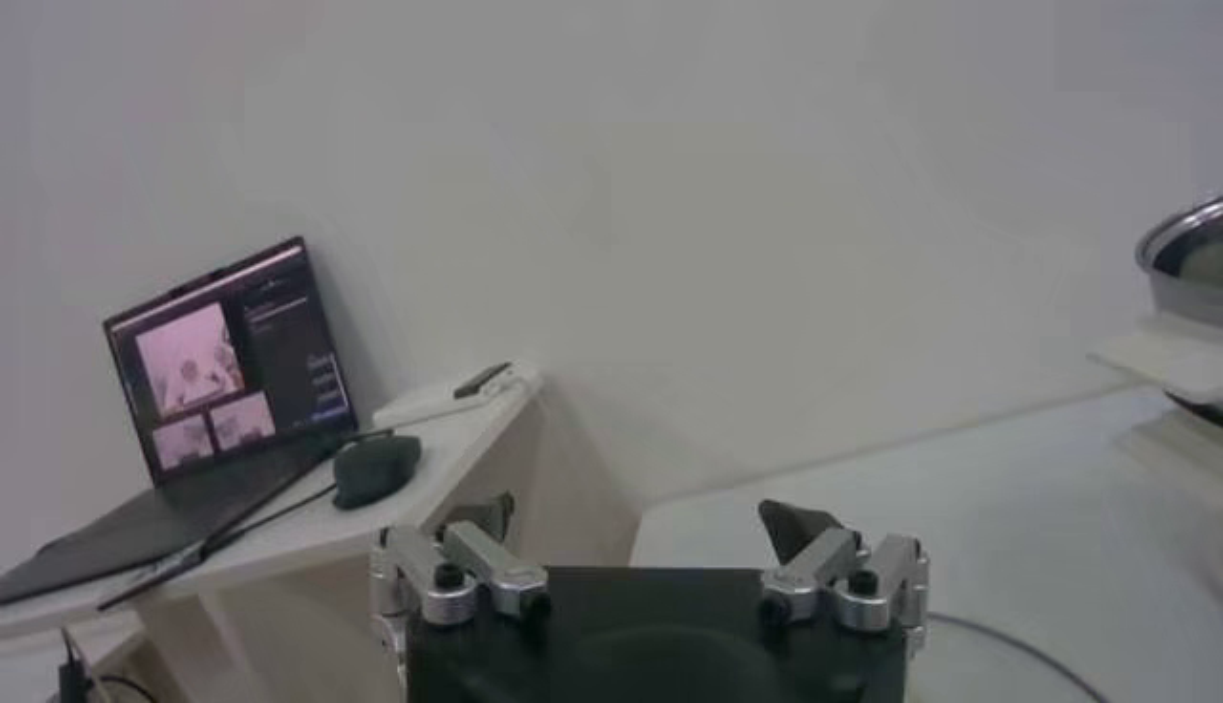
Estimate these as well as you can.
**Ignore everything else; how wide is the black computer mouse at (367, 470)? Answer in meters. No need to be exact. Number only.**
0.07

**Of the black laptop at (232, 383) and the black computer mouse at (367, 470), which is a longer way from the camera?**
black laptop

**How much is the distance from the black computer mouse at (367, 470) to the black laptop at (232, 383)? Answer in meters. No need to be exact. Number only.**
0.46

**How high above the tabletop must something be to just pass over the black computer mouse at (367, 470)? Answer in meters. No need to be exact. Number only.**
0.25

